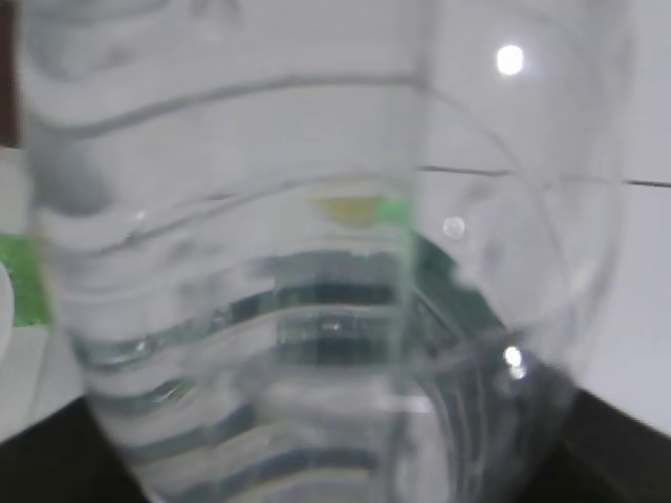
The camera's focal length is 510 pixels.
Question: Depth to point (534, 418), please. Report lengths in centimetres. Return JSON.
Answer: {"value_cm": 7.6}

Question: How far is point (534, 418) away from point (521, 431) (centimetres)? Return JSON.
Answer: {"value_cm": 0.5}

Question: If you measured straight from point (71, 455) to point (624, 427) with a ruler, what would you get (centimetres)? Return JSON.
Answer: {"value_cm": 7.3}

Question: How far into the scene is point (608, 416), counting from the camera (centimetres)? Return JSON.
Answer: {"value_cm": 7.4}

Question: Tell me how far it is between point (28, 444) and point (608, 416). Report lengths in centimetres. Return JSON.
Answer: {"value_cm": 7.9}

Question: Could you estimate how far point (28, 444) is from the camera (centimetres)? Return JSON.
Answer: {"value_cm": 6.7}

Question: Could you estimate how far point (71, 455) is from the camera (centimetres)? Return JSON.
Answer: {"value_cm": 6.4}

